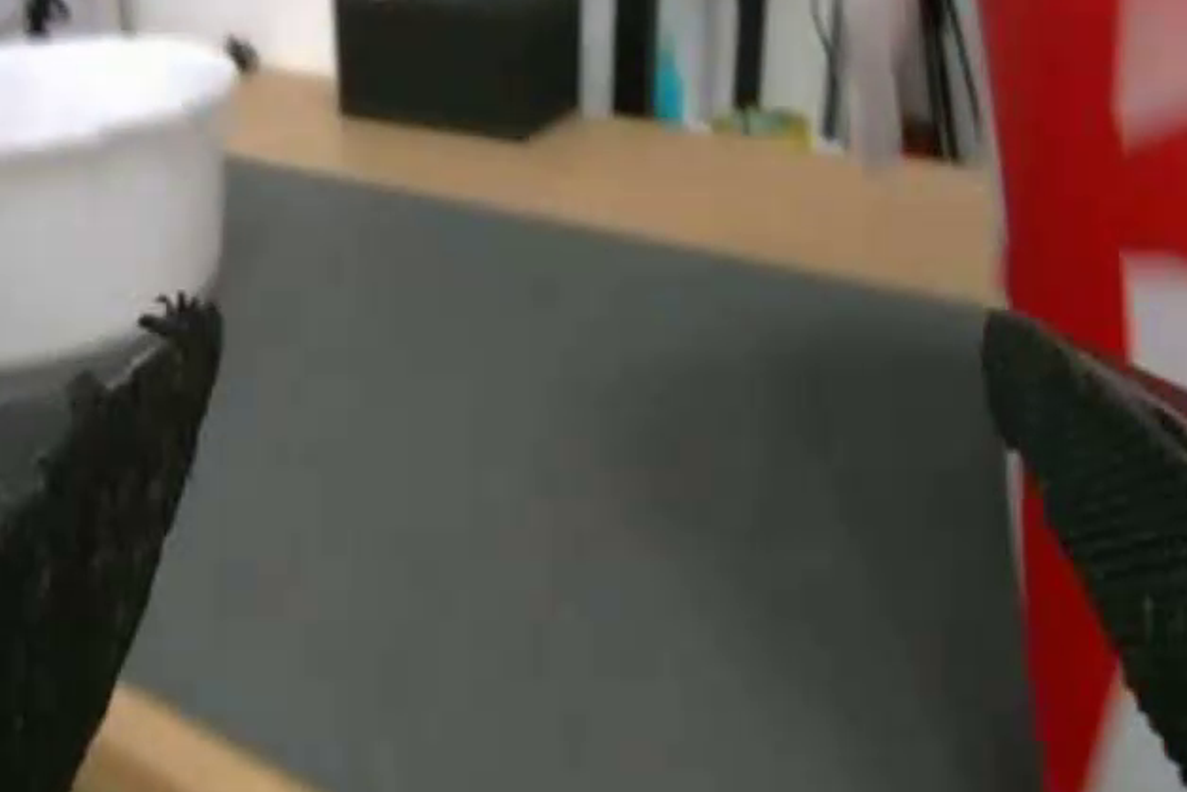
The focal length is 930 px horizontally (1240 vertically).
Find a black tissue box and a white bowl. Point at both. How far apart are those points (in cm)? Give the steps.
Black tissue box: pixel (482, 61), depth ≈ 81.0 cm
White bowl: pixel (2, 197), depth ≈ 42.7 cm
Offset across the image ≈ 24.0 cm
Depth offset = 81.0 − 42.7 = 38.3 cm
Total distance = √(offset across the image² + depth offset²) = √(24.0² + 38.3²) = 45.2 cm
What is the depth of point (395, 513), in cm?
38.5
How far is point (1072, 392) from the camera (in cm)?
10.8
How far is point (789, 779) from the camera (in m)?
0.277
